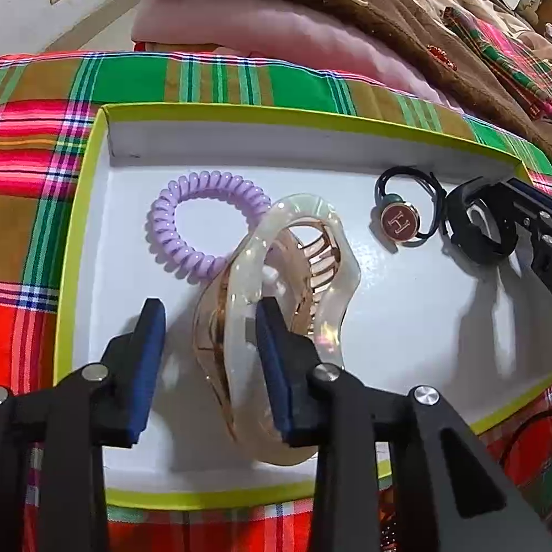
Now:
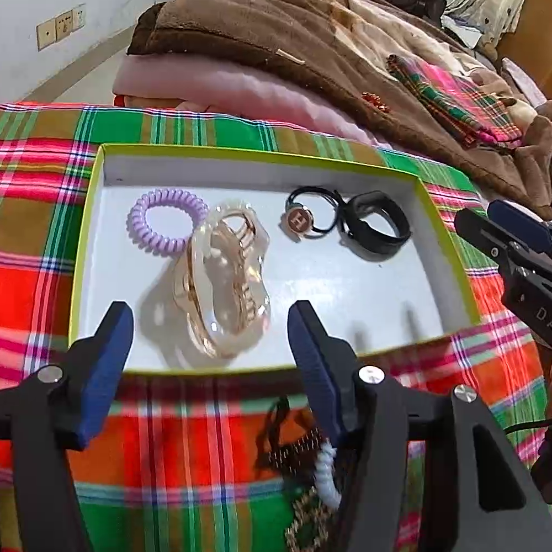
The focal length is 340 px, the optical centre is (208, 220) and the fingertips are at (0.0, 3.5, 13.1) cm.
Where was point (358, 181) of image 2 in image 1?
[453, 160]
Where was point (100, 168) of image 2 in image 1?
[101, 139]
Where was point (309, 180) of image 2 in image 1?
[400, 157]
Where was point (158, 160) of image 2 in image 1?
[189, 126]
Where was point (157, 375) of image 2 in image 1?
[193, 508]
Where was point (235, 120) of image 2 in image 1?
[296, 69]
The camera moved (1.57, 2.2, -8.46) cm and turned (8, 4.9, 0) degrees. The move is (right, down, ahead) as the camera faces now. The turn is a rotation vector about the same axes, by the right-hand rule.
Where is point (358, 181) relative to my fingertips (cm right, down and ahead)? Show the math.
In image 1: (453, 160)
Lens distortion: too large to triangulate
Depth by eye ~ 27.5 cm
Right of the camera ~ 13.1 cm
Down from the camera ~ -3.4 cm
From the fingertips = (right, down, depth) - fingertips = (13.1, -3.4, 27.5) - (0.0, 3.5, 13.1) = (13.1, -6.9, 14.4) cm
Between the fingers? no
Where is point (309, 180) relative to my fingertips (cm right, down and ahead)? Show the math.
In image 1: (400, 157)
Lens distortion: too large to triangulate
Depth by eye ~ 27.0 cm
Right of the camera ~ 8.4 cm
Down from the camera ~ -3.3 cm
From the fingertips = (right, down, depth) - fingertips = (8.4, -3.3, 27.0) - (0.0, 3.5, 13.1) = (8.4, -6.8, 13.9) cm
Between the fingers? no
